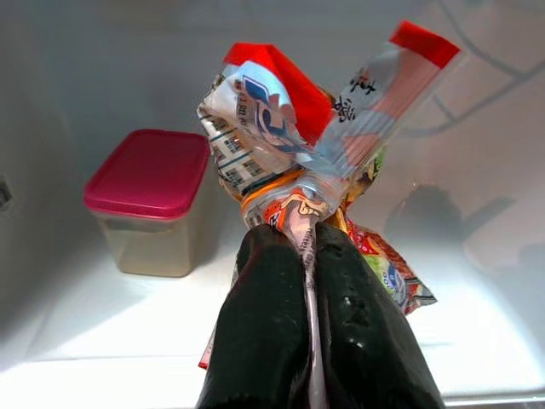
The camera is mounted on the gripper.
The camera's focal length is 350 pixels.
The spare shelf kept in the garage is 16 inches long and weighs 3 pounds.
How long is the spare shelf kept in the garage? 16 inches
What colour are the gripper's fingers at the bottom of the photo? black
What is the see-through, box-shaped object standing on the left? a lidded food container
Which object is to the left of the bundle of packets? the plastic container with a lid
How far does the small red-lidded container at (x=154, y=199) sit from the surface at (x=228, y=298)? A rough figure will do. 0.14 m
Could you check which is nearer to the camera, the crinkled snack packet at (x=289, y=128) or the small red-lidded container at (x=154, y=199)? the crinkled snack packet
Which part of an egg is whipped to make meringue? the egg white
